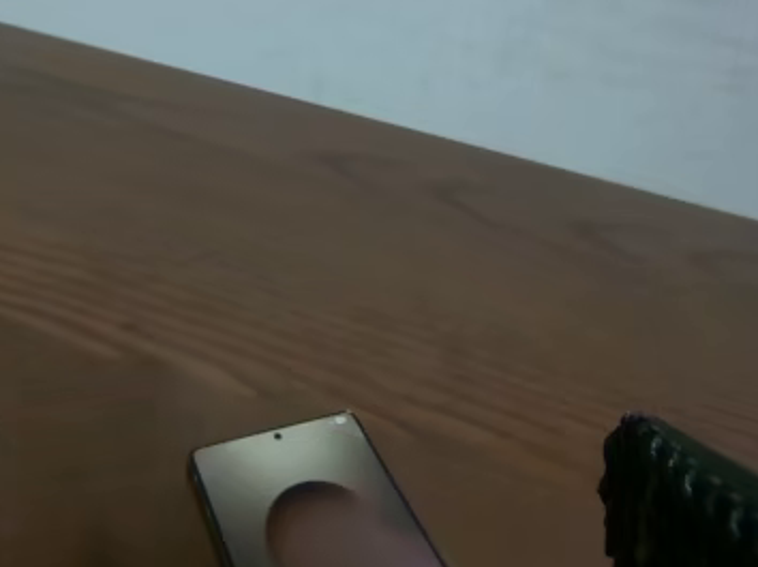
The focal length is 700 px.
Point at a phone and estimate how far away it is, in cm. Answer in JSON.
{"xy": [317, 531], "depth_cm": 25.6}
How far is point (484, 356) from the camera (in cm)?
37.7
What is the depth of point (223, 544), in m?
0.245
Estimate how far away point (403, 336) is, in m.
0.376
